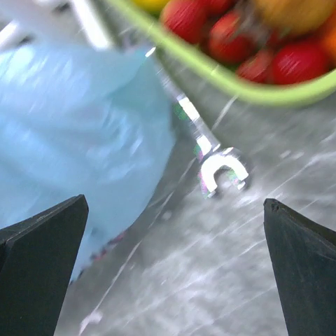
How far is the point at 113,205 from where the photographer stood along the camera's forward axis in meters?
0.25

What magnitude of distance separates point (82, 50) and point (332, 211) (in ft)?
0.73

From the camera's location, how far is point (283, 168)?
25.1 centimetres

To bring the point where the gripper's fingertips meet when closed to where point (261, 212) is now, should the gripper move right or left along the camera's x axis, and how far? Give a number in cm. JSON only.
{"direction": "right", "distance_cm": 7.6}

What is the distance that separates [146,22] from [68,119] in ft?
0.34

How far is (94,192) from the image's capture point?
0.23m

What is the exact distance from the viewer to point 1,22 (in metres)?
0.49

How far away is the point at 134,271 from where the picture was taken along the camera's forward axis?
296 mm

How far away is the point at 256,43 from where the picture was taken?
0.23 meters

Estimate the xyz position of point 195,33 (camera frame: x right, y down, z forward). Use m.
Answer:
(0.023, -0.110, 0.245)

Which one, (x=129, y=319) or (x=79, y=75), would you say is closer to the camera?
(x=79, y=75)

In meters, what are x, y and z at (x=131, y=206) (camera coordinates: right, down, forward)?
(-0.030, 0.032, 0.257)

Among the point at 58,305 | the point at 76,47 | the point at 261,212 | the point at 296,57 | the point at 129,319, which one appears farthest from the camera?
the point at 129,319

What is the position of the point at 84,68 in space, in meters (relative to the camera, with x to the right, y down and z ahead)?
(-0.059, -0.070, 0.217)

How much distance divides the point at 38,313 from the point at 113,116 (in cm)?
15.0

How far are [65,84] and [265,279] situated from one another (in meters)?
0.21

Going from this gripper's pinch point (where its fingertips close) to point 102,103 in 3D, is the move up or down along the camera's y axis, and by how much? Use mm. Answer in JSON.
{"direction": "up", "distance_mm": 65}

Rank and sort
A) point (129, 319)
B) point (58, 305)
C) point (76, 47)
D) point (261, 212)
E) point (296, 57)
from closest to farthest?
point (58, 305), point (296, 57), point (76, 47), point (261, 212), point (129, 319)

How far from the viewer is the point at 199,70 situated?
8.47 inches

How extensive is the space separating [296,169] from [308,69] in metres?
0.09

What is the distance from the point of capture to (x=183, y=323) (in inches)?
10.41

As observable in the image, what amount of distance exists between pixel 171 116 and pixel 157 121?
2.37 inches

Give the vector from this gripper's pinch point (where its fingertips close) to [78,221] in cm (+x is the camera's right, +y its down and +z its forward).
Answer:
(-4.4, 0.7, -0.6)

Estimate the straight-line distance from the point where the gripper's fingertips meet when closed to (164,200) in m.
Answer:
0.15

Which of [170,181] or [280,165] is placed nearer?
[280,165]

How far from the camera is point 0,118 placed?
0.20 meters

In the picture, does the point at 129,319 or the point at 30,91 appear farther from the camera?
the point at 129,319
